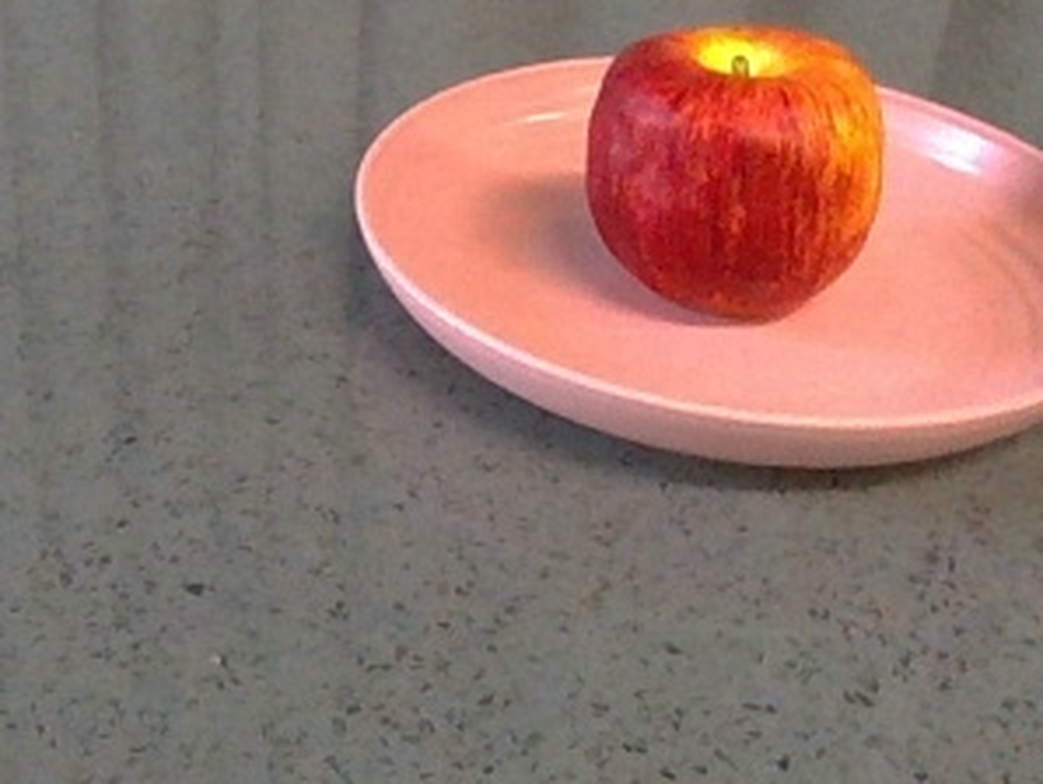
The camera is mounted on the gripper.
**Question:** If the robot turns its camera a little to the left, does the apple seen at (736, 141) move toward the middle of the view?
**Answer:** no

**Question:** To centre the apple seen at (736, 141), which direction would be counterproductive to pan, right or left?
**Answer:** left

